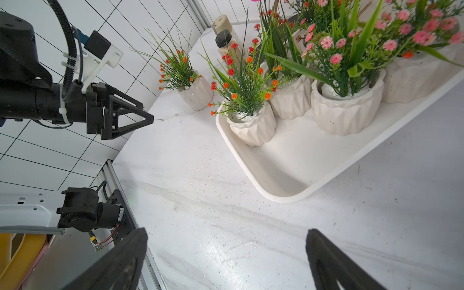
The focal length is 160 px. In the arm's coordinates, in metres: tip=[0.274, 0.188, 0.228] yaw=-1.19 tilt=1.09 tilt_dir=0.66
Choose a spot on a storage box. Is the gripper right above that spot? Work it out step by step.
Storage box: at (276, 198)
Where the gripper would land: (289, 248)
Error right in the image ≈ 0.005 m, after correcting for the viewing angle (in raw pixels, the point is left of the landing spot)
Error up in the image ≈ 0.054 m
Image right, in the arm's axes = (cos(yaw), sin(yaw)) = (cos(-1.19), sin(-1.19)) = (0.372, -0.928)
Image up, in the arm's axes = (-sin(yaw), cos(yaw)) = (0.928, 0.372)
Move = error right × image right + error up × image up = 0.005 × (0.372, -0.928) + 0.054 × (0.928, 0.372) = (0.052, 0.015) m
Goal = tip + move = (0.274, 0.188) + (0.052, 0.015) = (0.326, 0.203) m
Length of the move = √(0.052² + 0.015²) = 0.054 m
Lined up (within 0.02 m)? 0.054 ≥ 0.02, so no
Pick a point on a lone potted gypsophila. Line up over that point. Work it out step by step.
Lone potted gypsophila: at (194, 90)
Where the gripper would land: (289, 248)
Error right in the image ≈ -0.178 m
Error up in the image ≈ 0.359 m
Image right, in the arm's axes = (cos(yaw), sin(yaw)) = (cos(-1.19), sin(-1.19)) = (0.372, -0.928)
Image up, in the arm's axes = (-sin(yaw), cos(yaw)) = (0.928, 0.372)
Move = error right × image right + error up × image up = -0.178 × (0.372, -0.928) + 0.359 × (0.928, 0.372) = (0.267, 0.299) m
Goal = tip + move = (0.274, 0.188) + (0.267, 0.299) = (0.541, 0.487) m
Length of the move = √(0.267² + 0.299²) = 0.401 m
Lined up before the move (within 0.02 m)? 0.401 ≥ 0.02, so no
